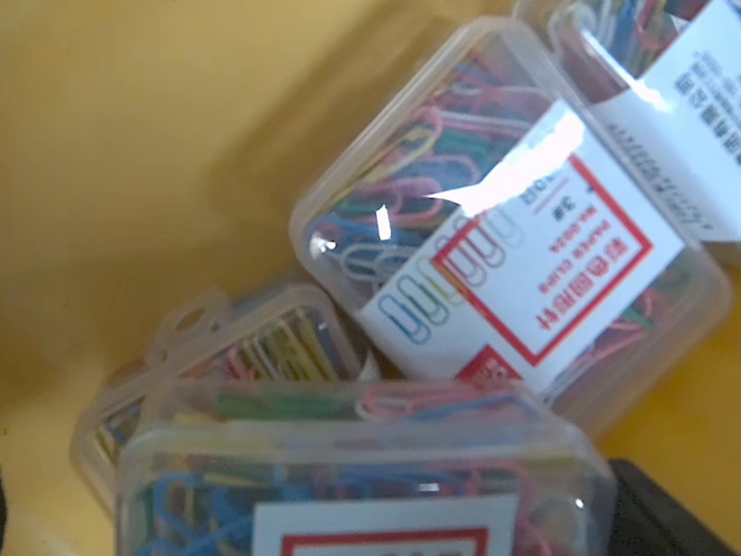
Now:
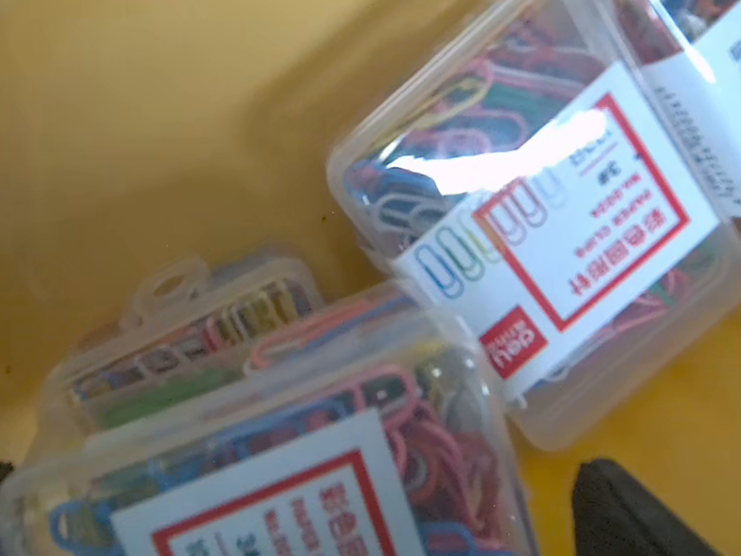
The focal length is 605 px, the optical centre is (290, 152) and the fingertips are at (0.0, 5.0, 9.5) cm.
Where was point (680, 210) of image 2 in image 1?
[642, 238]
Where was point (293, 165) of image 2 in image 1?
[259, 221]
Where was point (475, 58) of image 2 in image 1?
[422, 106]
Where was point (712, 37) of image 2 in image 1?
[657, 72]
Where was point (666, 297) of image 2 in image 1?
[643, 320]
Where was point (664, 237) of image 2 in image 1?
[628, 265]
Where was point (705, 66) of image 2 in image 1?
[655, 98]
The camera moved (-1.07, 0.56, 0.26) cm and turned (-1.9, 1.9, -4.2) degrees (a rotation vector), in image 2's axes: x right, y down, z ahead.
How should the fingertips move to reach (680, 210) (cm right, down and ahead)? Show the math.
In image 1: (642, 238)
Lens distortion: small
With the camera's turn undone = (642, 238) rotated by (1.9, -1.9, 4.2) degrees = (608, 240)
Disparity in x = 608 - 680 = -72 px
Pixels from centre = 608 - 290 = 318 px
Depth = (focal length * move right - pixels from centre * move ahead) / disparity = (605 * (-1.07) - 318 * 0.26) / (-72) = (-647.35 - 82.68) / (-72) = -730.03 / (-72) = 10.1 cm
Right of the camera = (x - centre x) * depth / focal length = (680 - 290) * 10.1 / 605 = 6.5 cm
Down from the camera = (y - centre y) * depth / focal length = (210 - 152) * 10.1 / 605 = 1.0 cm
Offset = (right, down, depth) - fingertips = (6.5, 1.0, 10.1) - (0.0, 5.0, 9.5) = (6.5, -4.0, 0.6) cm
Between the fingers? no
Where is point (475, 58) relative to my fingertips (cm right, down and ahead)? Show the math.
In image 1: (422, 106)
Lens distortion: small
With the camera's turn undone = (422, 106) rotated by (1.9, -1.9, 4.2) degrees = (405, 95)
Disparity in x = 405 - 475 = -70 px
Pixels from centre = 405 - 290 = 115 px
Depth = (focal length * move right - pixels from centre * move ahead) / disparity = (605 * (-1.07) - 115 * 0.26) / (-70) = (-647.35 - 29.9) / (-70) = -677.25 / (-70) = 9.7 cm
Right of the camera = (x - centre x) * depth / focal length = (475 - 290) * 9.7 / 605 = 3.0 cm
Down from the camera = (y - centre y) * depth / focal length = (58 - 152) * 9.7 / 605 = -1.5 cm
Offset = (right, down, depth) - fingertips = (3.0, -1.5, 9.7) - (0.0, 5.0, 9.5) = (3.0, -6.5, 0.2) cm
Between the fingers? no
